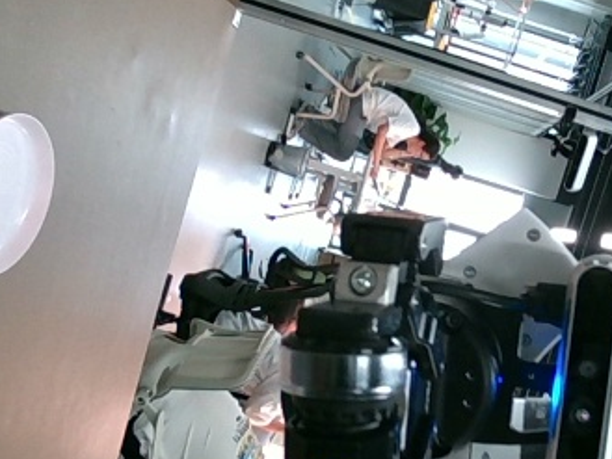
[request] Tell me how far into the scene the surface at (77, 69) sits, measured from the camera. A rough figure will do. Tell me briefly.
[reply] About 1.0 metres.
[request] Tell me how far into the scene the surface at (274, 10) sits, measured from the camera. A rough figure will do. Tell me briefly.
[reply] About 1.4 metres.
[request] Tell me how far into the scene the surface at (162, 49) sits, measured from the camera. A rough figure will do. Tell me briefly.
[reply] About 1.2 metres.
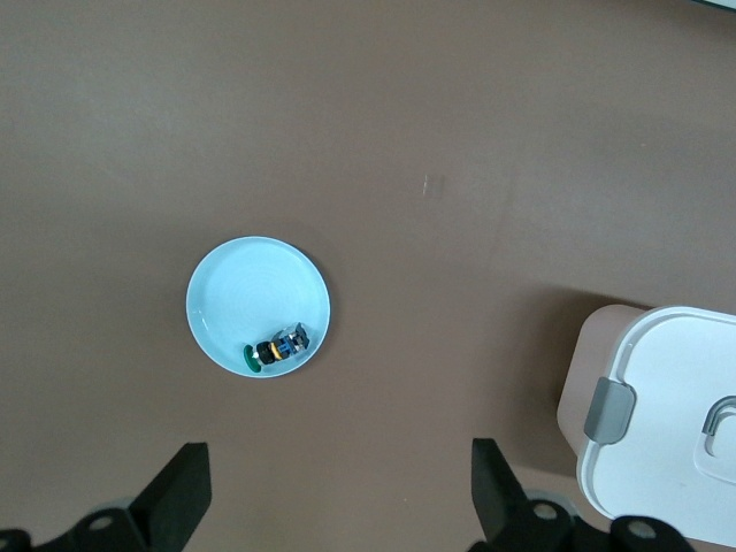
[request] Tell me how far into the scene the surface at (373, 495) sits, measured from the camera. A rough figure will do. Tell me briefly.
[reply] About 0.6 metres.
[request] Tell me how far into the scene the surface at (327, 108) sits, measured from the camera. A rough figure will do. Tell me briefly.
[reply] About 0.6 metres.
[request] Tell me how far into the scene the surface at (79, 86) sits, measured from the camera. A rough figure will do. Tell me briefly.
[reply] About 0.6 metres.
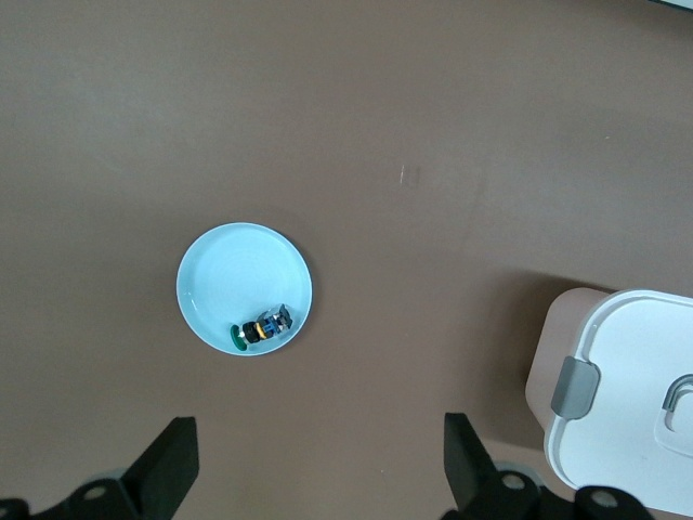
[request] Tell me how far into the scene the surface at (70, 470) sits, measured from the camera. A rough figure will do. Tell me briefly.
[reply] About 0.6 metres.
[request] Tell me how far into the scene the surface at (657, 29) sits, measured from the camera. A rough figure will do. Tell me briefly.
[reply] About 0.5 metres.
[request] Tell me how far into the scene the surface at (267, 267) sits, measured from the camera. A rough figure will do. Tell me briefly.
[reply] About 0.6 metres.
